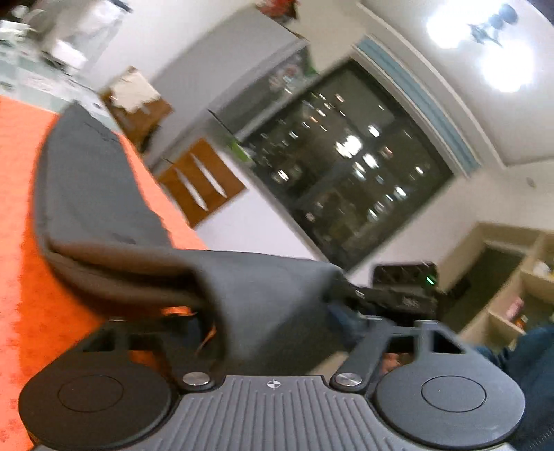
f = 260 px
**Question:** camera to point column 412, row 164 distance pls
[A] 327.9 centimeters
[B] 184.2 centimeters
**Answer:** [B] 184.2 centimeters

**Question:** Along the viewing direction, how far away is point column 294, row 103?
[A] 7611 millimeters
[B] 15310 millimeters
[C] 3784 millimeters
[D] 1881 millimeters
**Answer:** [D] 1881 millimeters

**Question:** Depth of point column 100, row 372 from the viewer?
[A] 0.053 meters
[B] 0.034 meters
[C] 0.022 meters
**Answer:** [A] 0.053 meters

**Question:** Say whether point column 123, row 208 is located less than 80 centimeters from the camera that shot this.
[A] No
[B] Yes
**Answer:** [B] Yes

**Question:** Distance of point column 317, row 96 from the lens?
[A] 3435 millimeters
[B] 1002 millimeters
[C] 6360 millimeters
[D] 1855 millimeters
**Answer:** [D] 1855 millimeters

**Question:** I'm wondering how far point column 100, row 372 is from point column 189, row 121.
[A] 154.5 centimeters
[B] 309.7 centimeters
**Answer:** [A] 154.5 centimeters

